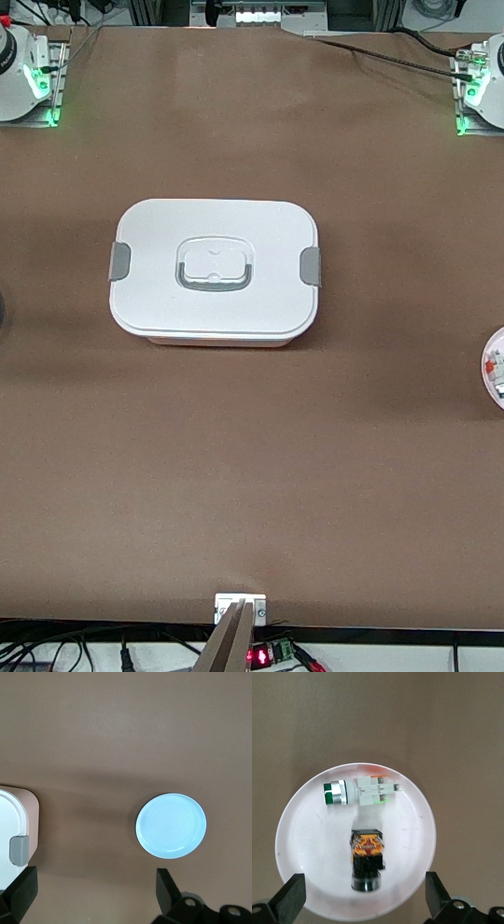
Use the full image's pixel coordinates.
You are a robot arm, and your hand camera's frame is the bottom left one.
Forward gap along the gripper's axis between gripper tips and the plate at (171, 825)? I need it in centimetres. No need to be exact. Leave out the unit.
38

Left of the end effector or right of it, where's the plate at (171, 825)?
right

